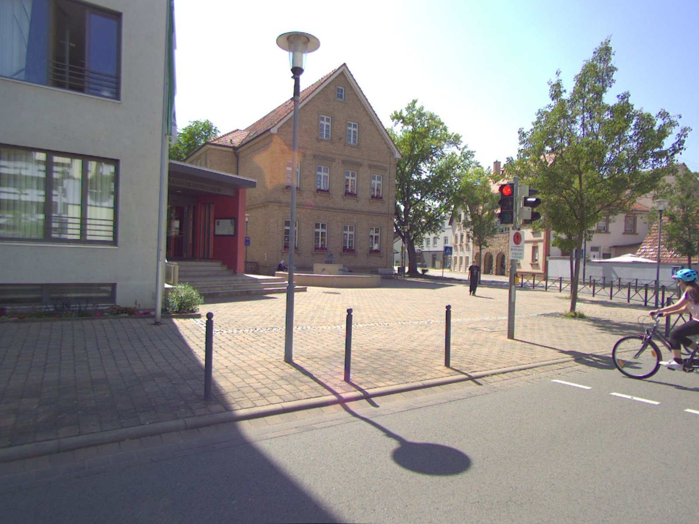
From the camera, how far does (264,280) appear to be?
52.7 feet

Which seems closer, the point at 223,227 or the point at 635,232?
the point at 223,227

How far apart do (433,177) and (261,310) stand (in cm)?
3161

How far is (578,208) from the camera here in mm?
13478

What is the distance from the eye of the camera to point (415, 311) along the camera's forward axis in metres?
12.2

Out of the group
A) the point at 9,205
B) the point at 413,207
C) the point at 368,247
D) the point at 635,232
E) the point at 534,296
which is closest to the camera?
the point at 9,205

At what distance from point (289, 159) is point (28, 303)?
6128 millimetres

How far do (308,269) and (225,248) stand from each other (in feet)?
32.4

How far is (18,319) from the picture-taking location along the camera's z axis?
24.4 ft

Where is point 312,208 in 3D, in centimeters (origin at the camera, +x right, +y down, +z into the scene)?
(-277, -382, 3171)

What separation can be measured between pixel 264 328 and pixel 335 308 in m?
3.79

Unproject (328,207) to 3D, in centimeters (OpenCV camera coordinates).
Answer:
(-165, -394, 3245)

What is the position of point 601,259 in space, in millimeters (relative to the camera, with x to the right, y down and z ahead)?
(20879, -172, 37092)

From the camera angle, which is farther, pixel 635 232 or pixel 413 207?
pixel 635 232

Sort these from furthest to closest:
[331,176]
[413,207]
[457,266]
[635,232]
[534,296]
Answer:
[457,266] > [635,232] > [413,207] > [331,176] > [534,296]

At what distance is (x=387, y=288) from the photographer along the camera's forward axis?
20207 mm

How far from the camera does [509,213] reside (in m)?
8.94

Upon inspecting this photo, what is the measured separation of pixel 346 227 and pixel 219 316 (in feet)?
80.9

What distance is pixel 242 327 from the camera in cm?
838

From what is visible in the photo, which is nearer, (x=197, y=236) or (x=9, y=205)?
(x=9, y=205)

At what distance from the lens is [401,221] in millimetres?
43969

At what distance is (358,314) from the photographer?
10.8 meters

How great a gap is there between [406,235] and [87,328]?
35876 millimetres
